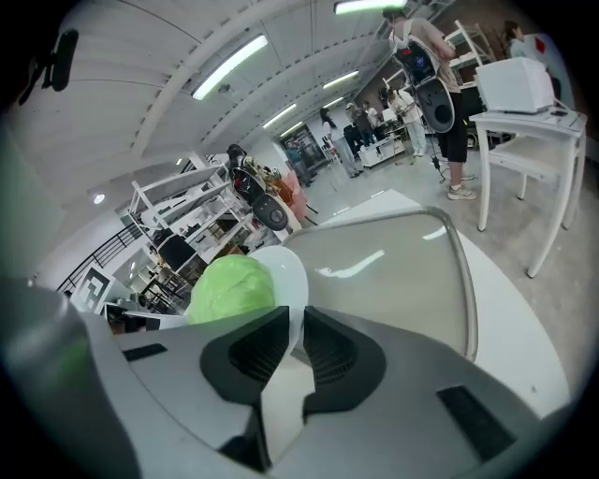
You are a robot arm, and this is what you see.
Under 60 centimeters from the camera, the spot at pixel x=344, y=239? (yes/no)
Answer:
yes
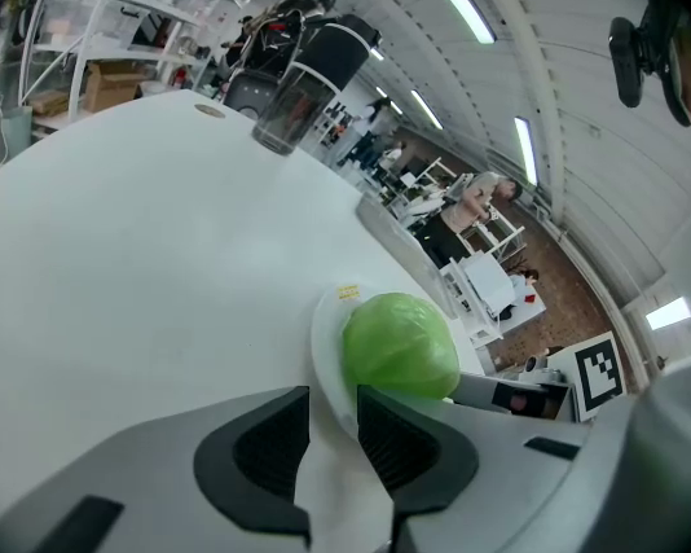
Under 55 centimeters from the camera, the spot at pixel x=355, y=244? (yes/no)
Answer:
yes
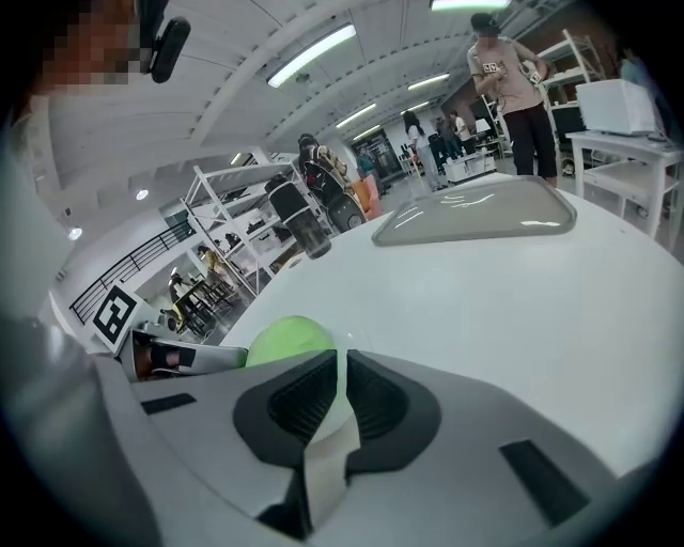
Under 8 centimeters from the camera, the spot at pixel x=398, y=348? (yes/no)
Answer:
no
